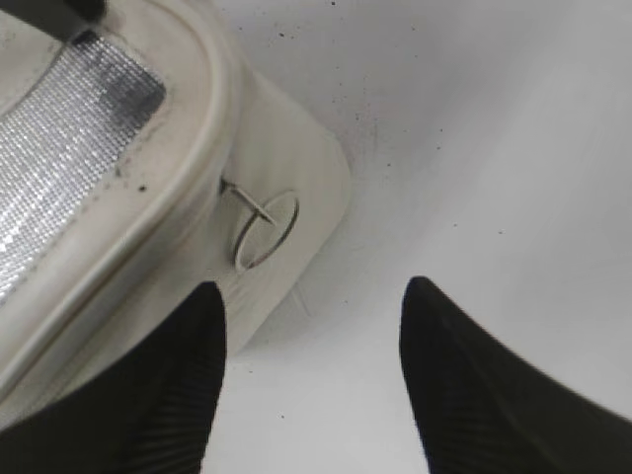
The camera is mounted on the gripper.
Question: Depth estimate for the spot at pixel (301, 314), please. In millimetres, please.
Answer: The spot at pixel (301, 314) sits about 225 millimetres away.

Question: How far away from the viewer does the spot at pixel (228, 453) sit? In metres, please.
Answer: 0.224 metres or so.

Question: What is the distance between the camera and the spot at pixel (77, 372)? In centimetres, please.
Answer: 11.0 centimetres from the camera.

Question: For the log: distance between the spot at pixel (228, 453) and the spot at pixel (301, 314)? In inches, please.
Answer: It's about 2.8 inches.

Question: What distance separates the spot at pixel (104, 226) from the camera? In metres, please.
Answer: 0.098 metres, roughly.

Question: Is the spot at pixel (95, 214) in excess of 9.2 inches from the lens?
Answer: No

